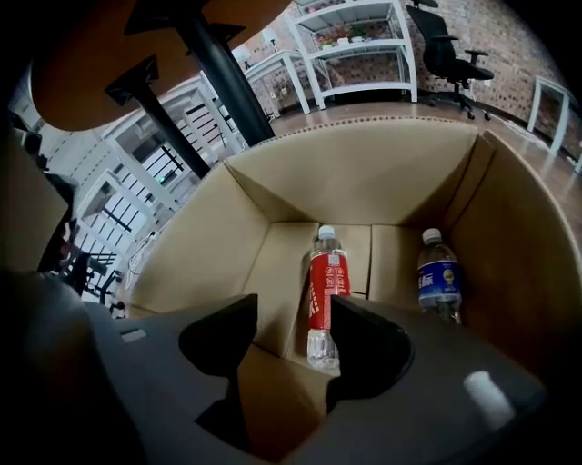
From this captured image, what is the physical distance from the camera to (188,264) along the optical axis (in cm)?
18.4

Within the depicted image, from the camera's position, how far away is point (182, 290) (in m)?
0.171

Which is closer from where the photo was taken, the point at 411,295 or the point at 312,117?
the point at 411,295

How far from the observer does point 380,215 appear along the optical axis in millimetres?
236

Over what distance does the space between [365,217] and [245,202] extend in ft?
0.826

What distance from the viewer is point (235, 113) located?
10.86 inches

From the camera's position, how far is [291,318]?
0.218 meters

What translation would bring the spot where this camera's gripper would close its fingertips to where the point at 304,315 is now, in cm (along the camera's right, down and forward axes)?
(2.3, 9.7, 10.7)

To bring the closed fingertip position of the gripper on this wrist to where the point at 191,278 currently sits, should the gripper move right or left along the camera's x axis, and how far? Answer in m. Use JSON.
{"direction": "left", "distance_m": 0.164}

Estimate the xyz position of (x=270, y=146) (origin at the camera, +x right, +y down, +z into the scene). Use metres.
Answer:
(-0.038, -0.129, 0.192)

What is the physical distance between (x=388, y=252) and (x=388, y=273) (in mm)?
41

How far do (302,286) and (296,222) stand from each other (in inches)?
6.24

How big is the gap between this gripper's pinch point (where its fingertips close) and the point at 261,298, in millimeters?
187

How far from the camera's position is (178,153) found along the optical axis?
451 mm

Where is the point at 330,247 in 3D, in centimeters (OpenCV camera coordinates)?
(5.7, 2.9, 21.2)

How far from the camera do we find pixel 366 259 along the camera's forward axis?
22.9 cm

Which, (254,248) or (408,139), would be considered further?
(254,248)

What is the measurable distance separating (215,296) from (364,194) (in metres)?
0.328

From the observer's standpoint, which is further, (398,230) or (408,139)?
(398,230)

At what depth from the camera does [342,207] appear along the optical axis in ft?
0.827

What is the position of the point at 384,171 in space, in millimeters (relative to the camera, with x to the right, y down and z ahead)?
(127, -83, 166)

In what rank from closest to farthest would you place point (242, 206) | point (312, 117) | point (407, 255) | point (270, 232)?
1. point (407, 255)
2. point (242, 206)
3. point (270, 232)
4. point (312, 117)

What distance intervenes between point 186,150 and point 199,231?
1.761 feet

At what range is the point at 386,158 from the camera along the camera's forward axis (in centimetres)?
15.1

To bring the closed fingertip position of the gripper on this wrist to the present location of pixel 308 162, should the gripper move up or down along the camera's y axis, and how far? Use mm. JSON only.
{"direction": "up", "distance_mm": 156}

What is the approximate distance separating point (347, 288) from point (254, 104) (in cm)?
46.6

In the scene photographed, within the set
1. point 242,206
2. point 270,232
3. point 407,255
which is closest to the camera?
point 407,255
